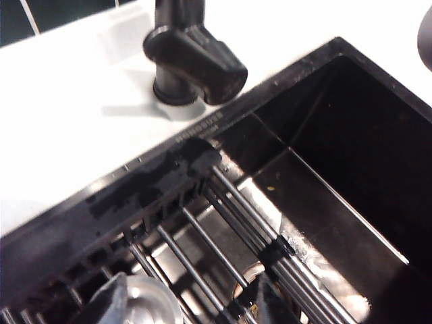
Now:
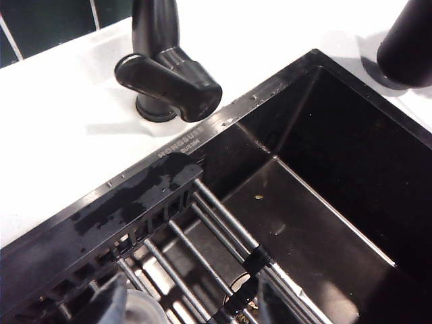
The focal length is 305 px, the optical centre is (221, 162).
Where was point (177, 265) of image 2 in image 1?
[187, 253]
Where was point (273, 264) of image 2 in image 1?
[292, 257]
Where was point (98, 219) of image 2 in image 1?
[114, 203]
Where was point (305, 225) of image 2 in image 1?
[317, 218]
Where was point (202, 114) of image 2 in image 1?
[226, 97]
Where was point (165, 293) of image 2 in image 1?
[173, 282]
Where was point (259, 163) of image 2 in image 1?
[273, 153]
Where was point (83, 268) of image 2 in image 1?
[96, 252]
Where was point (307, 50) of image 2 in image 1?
[330, 38]
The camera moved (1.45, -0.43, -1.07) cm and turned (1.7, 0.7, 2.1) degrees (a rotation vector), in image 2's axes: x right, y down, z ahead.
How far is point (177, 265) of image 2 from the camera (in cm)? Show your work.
Same point in image 1: (187, 253)
Lens distortion: small
Without the rotation = (187, 253) rotated by (-1.7, -0.7, -2.1) degrees = (186, 264)
Shift in x = 186 - 177 = 9 px, too small to triangulate
Depth ~ 45.1 cm
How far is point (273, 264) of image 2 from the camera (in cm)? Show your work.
Same point in image 1: (292, 257)
Lens distortion: small
Without the rotation = (292, 257) rotated by (-1.7, -0.7, -2.1) degrees = (292, 264)
Shift in x = 292 - 273 = 19 px
Pixels from centre = 292 - 221 = 71 px
Depth = (focal length * move right - pixels from centre * move ahead) / shift = (305 * 1.45 - 71 * (-1.07)) / 19 = (442.25 - (-75.97)) / 19 = 518.22 / 19 = 27.3 cm
